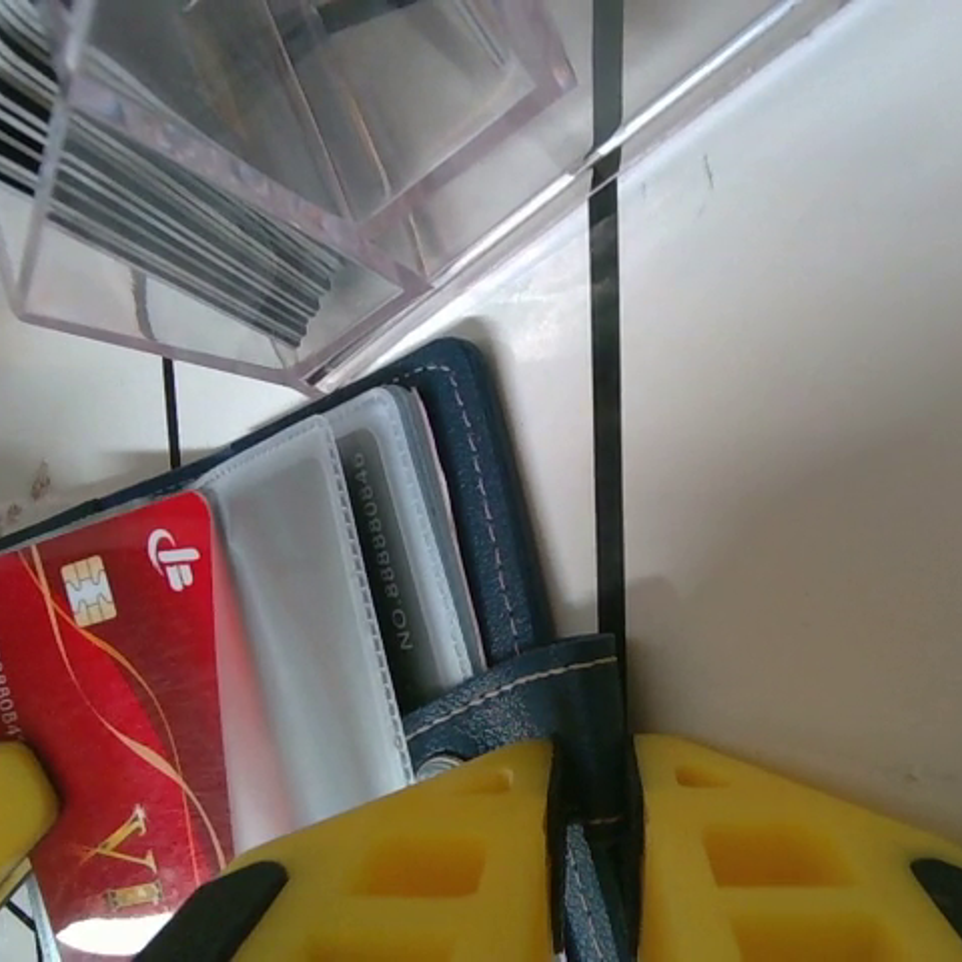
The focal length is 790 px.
Depth reading at the red card at (99, 702), in cm?

about 13.3 cm

lateral delta fingertips to the red card at (99, 702)
Report lengths in cm.

8.4 cm to the left

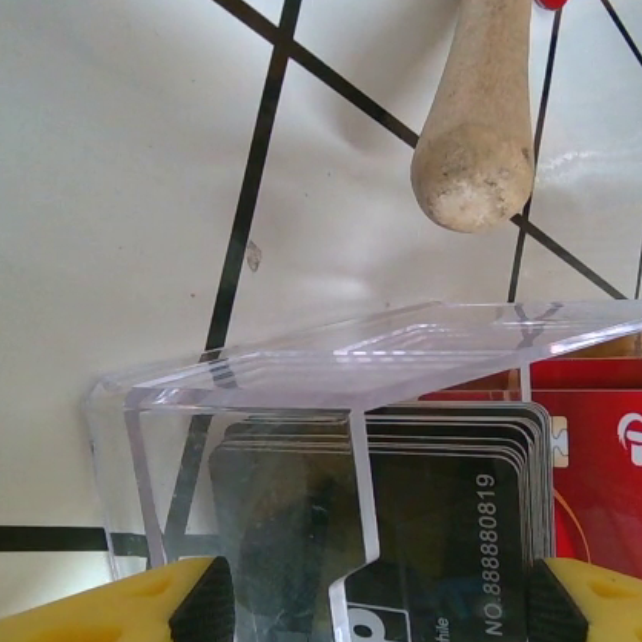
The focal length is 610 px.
Depth reading at the wooden handle at (483, 117), in cm?

about 10.5 cm

lateral delta fingertips to the wooden handle at (483, 117)
Report lengths in cm.

1.8 cm to the right

